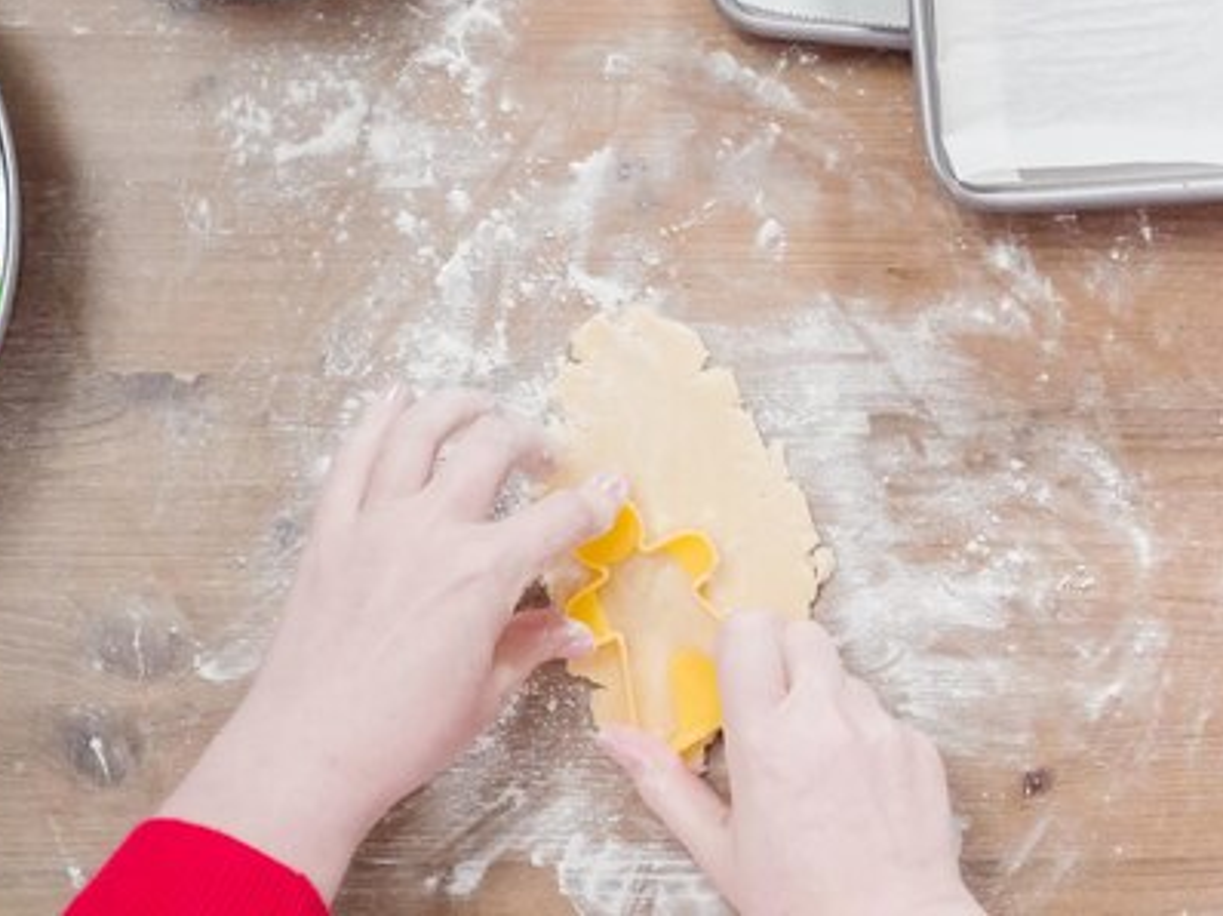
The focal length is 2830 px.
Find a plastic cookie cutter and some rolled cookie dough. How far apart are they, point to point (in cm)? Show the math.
Plastic cookie cutter: at (683, 659), depth ≈ 107.8 cm
Rolled cookie dough: at (677, 490), depth ≈ 109.0 cm
Offset across the image ≈ 6.4 cm
Depth offset = 109.0 - 107.8 = 1.2 cm
Straight-line distance = sqrt(offset across the image^2 + depth offset^2) = sqrt(6.4^2 + 1.2^2) = 6.5 cm
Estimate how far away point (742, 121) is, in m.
1.115
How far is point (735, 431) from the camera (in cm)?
109.3
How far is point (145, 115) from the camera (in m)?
1.128
